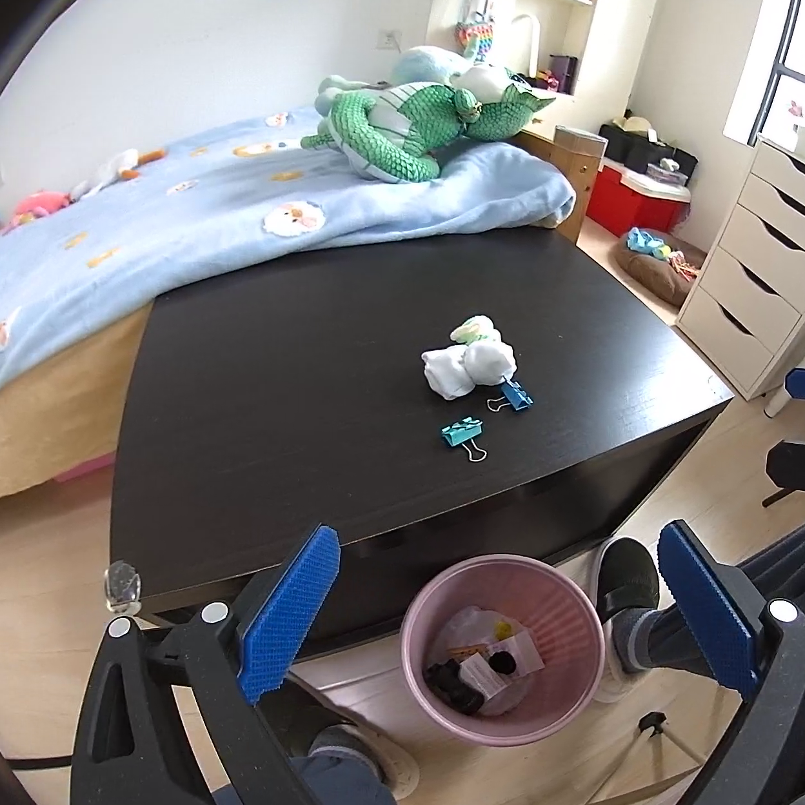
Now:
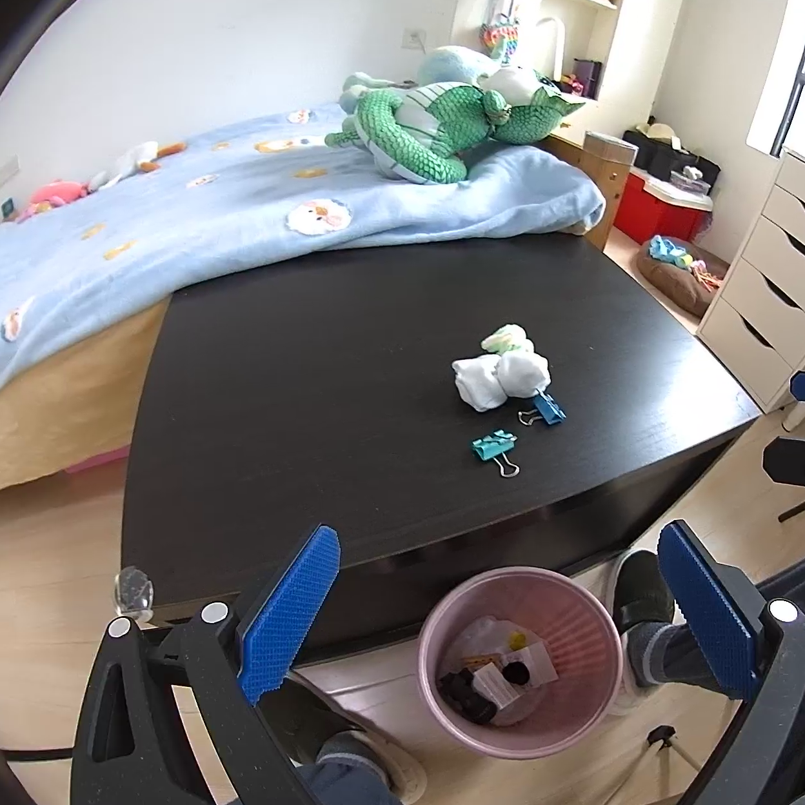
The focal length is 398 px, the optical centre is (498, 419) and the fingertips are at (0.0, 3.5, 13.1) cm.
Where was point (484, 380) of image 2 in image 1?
[451, 370]
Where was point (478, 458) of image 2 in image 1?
[447, 444]
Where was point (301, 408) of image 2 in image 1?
[279, 403]
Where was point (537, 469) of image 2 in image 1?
[505, 453]
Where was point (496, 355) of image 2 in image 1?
[464, 345]
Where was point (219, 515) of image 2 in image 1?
[202, 508]
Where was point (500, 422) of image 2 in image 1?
[468, 409]
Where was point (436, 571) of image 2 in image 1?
[413, 557]
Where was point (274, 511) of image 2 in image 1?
[255, 501]
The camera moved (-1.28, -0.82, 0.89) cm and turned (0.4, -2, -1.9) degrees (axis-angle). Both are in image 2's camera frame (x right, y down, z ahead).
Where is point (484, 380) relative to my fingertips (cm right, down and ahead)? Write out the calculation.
Same point in image 1: (451, 370)
Lens distortion: small
Corrected for the turn = (451, 370) rotated by (-0.4, 2, 1.9) degrees = (467, 372)
Disparity in x = 467 - 484 = -17 px
Pixels from centre = 467 - 498 = -31 px
Depth = (focal length · move right - pixels from centre · move ahead) / disparity = (398 · (-1.28) - (-31) · 0.89) / (-17) = (-509.44 - (-27.59)) / (-17) = -481.85 / (-17) = 28.3 cm
Right of the camera = (x - centre x) · depth / focal length = (484 - 498) · 28.3 / 398 = -1.0 cm
Down from the camera = (y - centre y) · depth / focal length = (380 - 419) · 28.3 / 398 = -2.8 cm
Offset = (right, down, depth) - fingertips = (-1.0, -2.8, 28.3) - (0.0, 3.5, 13.1) = (-1.0, -6.3, 15.2) cm
If I closed now, would that point be between the fingertips? no
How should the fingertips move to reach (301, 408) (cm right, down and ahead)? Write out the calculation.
Same point in image 1: (279, 403)
Lens distortion: too large to triangulate
Depth ≈ 27.9 cm
Right of the camera ≈ -15.1 cm
Down from the camera ≈ -0.8 cm
Offset = (right, down, depth) - fingertips = (-15.1, -0.8, 27.9) - (0.0, 3.5, 13.1) = (-15.1, -4.3, 14.8) cm
If I closed now, would that point be between the fingertips? no
